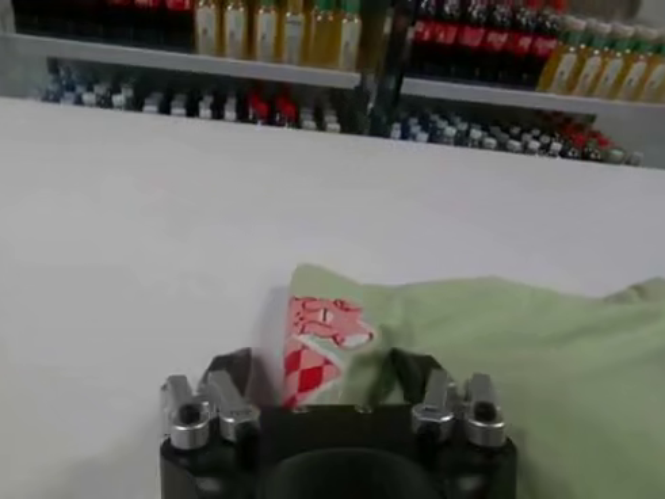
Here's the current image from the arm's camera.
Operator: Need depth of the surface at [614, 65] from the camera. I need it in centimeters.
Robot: 134.0 centimeters.
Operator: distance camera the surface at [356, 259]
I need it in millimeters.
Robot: 338 millimeters.
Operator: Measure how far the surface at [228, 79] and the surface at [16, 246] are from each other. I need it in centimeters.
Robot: 121.5 centimeters.
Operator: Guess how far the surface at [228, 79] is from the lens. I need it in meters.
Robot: 1.363 meters.
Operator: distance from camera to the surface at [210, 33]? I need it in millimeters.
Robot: 1103 millimeters.
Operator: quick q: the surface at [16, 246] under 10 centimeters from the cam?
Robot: No.
